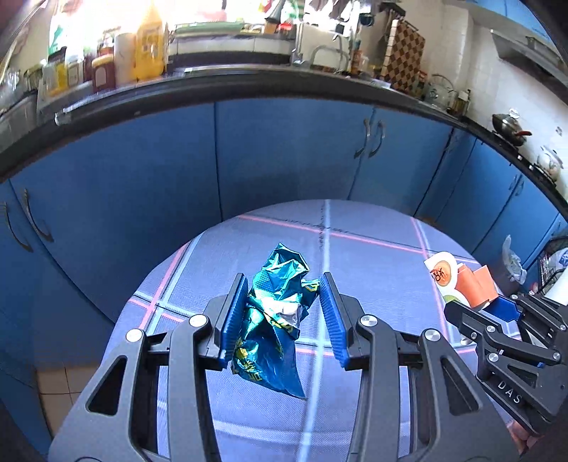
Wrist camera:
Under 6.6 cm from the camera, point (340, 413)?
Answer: No.
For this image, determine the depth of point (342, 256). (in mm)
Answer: 266
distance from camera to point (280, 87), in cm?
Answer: 30.1
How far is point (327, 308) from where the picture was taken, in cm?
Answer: 9.5
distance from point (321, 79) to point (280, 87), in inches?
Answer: 3.6
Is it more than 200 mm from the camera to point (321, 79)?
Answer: Yes.
